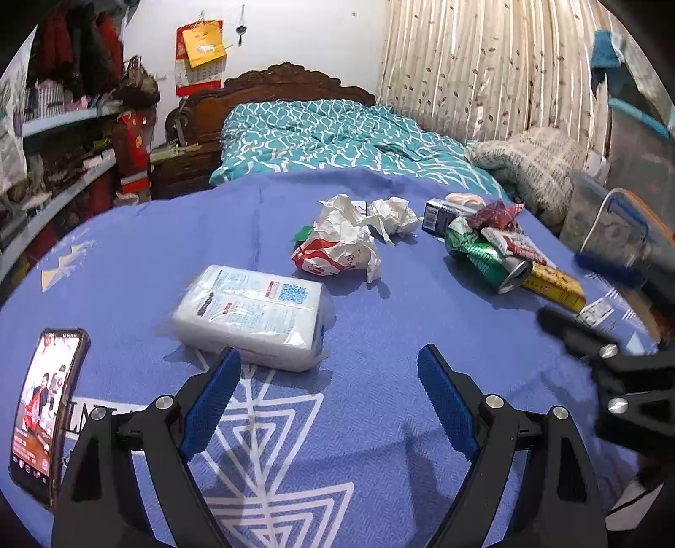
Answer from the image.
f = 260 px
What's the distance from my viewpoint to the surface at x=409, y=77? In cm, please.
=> Roughly 158.4 cm
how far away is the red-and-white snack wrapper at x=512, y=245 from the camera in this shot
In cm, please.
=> Roughly 21.0 cm
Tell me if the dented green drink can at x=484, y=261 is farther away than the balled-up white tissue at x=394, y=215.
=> Nope
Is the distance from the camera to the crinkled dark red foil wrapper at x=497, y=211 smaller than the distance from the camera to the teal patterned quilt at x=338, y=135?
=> Yep
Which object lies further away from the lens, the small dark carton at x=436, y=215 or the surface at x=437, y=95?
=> The surface at x=437, y=95
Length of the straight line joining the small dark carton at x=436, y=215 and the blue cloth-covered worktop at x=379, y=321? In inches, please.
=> Roughly 8.5 in
